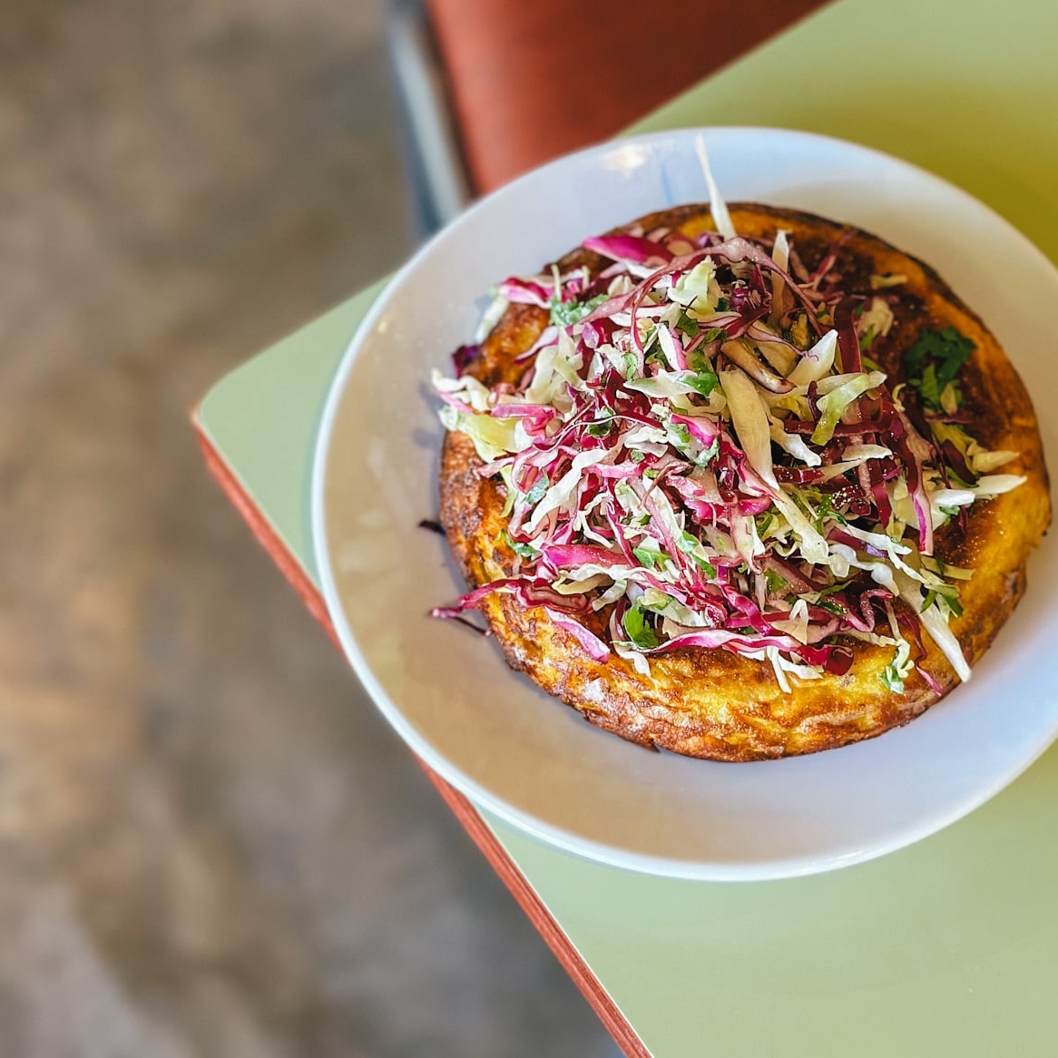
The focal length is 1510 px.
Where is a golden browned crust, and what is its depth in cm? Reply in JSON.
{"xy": [720, 676], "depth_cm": 42.8}
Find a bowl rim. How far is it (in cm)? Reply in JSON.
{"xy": [707, 865], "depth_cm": 43.2}
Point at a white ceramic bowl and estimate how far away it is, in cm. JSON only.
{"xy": [665, 787], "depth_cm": 45.1}
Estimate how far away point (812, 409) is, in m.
0.411
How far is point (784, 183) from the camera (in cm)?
50.1
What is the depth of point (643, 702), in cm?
43.6
